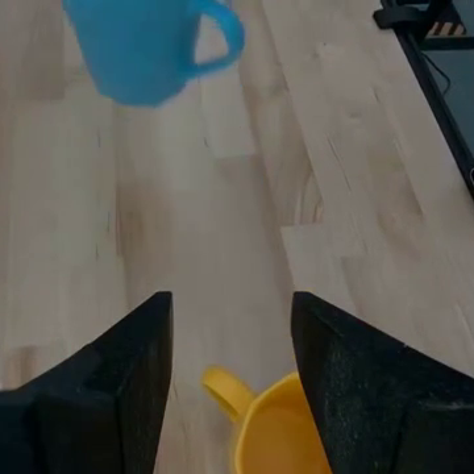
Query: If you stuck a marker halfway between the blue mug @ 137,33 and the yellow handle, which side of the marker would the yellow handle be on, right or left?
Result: Right.
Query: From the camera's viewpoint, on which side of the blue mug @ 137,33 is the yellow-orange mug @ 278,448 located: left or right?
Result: Right.
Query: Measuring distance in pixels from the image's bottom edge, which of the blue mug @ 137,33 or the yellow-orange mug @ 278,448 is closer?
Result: The yellow-orange mug.
